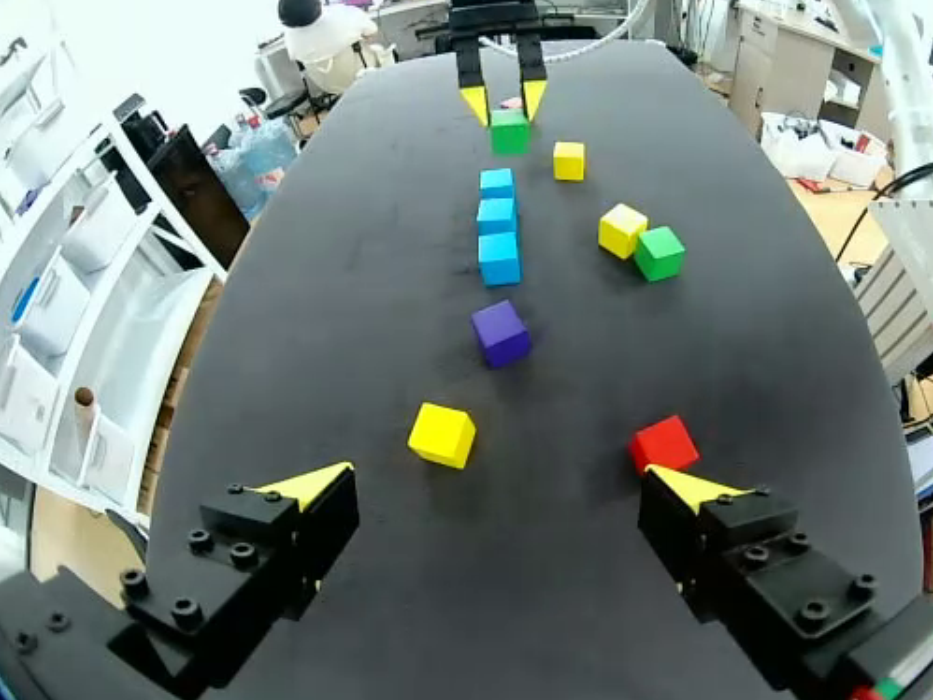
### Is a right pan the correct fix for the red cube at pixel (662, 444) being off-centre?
Yes

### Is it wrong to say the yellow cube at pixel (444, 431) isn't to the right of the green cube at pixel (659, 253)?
No

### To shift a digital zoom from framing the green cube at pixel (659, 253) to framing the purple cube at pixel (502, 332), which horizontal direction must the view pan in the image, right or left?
Left

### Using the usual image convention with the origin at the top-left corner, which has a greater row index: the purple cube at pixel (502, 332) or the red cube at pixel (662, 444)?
The red cube

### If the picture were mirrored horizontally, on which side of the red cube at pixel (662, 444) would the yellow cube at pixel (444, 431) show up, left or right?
Right

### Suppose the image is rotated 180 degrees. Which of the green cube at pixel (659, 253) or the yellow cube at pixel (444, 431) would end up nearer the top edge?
The yellow cube

